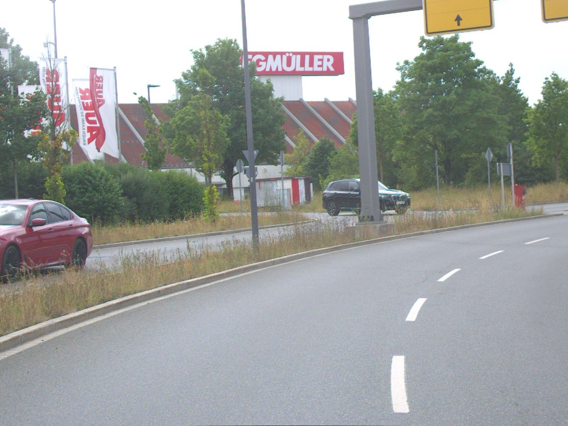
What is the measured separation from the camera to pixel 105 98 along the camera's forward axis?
5958 cm

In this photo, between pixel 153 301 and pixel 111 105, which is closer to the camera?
pixel 153 301

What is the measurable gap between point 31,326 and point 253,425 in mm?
5889

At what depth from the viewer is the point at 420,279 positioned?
2033 centimetres

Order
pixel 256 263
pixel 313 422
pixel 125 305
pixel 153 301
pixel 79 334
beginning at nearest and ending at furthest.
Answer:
pixel 313 422, pixel 79 334, pixel 125 305, pixel 153 301, pixel 256 263

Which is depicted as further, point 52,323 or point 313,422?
point 52,323

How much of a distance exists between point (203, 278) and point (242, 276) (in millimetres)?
1278

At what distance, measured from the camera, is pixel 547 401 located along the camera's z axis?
9047mm

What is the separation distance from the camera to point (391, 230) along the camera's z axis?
3461 centimetres

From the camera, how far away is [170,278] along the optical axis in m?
19.9

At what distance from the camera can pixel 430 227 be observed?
37685mm

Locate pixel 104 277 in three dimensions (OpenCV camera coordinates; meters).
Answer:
(-2.87, 1.03, 19.44)

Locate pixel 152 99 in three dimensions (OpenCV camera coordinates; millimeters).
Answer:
(-6255, -5361, 57628)

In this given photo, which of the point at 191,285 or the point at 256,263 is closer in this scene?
the point at 191,285

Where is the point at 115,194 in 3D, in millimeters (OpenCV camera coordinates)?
(-6588, -724, 47440)

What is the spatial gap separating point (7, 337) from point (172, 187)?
130 feet

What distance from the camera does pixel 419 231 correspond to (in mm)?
35183

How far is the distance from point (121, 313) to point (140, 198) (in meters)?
34.8

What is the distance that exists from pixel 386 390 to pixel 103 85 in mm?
46941

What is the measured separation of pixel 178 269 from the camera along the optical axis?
1992 cm

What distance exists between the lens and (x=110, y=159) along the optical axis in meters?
51.2

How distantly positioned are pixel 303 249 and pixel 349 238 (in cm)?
296

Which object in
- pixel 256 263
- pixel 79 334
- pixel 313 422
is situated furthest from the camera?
pixel 256 263
